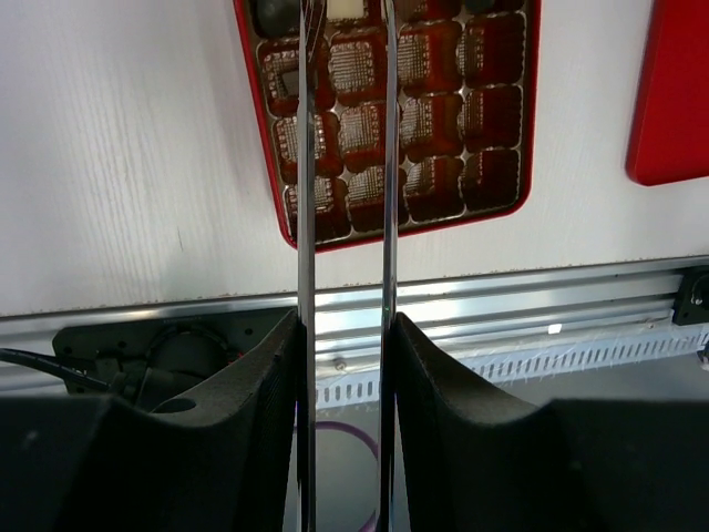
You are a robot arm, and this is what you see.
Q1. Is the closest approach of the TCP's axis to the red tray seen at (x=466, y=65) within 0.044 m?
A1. no

